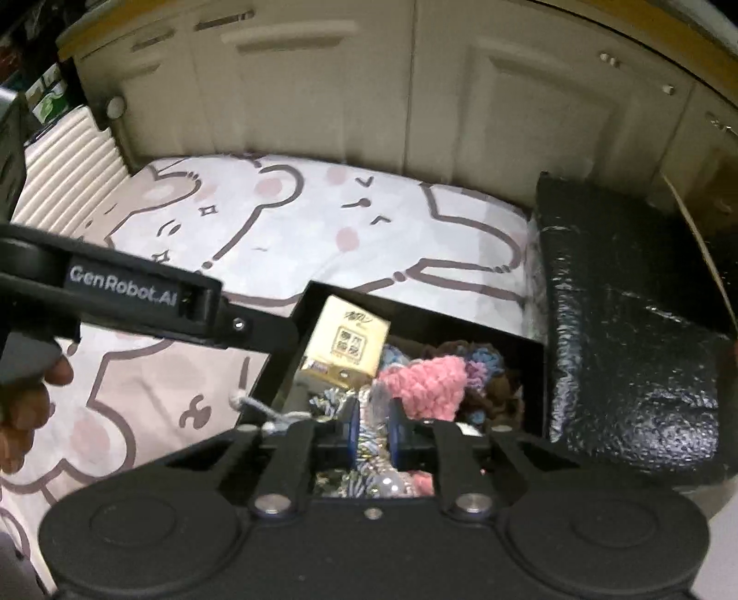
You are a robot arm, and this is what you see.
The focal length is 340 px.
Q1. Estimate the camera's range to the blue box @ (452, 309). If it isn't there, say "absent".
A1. absent

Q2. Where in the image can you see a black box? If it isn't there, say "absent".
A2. (418, 313)

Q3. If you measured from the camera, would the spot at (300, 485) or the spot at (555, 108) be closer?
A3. The spot at (300, 485).

